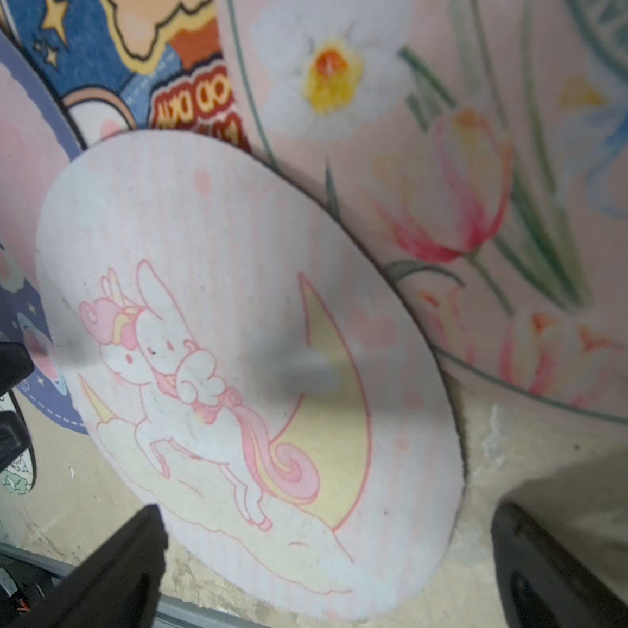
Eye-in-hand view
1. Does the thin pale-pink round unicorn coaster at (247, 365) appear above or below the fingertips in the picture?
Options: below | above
above
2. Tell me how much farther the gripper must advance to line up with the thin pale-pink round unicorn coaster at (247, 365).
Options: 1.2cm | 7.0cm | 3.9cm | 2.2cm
3.9cm
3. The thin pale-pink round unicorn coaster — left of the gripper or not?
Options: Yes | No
Yes
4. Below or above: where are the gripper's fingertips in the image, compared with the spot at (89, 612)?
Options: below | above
above
